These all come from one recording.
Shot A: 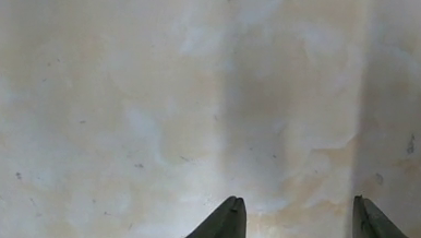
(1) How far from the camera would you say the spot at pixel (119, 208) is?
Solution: 0.206 metres
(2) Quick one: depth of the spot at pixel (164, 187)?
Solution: 0.209 metres
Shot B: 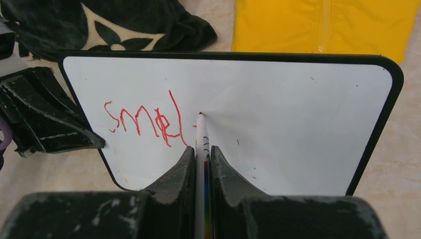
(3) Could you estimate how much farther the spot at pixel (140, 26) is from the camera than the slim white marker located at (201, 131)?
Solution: 0.211 metres
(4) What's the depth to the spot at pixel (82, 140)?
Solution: 0.271 metres
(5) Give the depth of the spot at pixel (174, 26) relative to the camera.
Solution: 0.411 metres
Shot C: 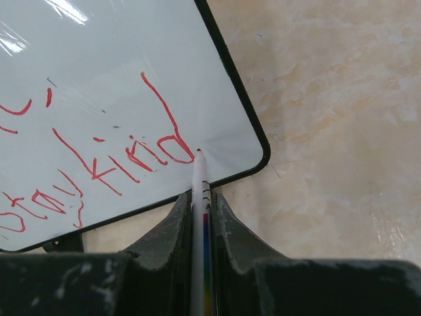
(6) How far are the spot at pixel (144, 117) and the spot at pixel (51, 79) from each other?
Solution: 0.062 metres
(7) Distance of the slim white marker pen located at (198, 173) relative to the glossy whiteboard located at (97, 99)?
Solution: 0.085 metres
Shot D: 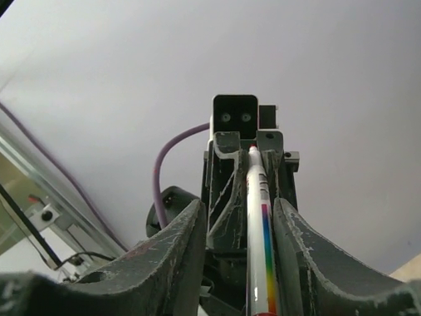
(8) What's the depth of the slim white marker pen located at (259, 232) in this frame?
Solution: 0.134 metres
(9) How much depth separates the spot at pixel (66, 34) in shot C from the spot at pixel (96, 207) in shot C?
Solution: 0.090 metres
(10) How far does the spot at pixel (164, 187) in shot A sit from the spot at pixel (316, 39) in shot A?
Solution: 0.096 metres
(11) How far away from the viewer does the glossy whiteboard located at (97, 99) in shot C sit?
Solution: 0.188 metres
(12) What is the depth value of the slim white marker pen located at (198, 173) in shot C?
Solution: 0.170 metres
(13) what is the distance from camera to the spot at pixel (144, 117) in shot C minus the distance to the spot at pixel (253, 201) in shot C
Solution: -0.055 metres
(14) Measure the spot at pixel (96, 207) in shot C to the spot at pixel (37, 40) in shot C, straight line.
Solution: 0.143 metres
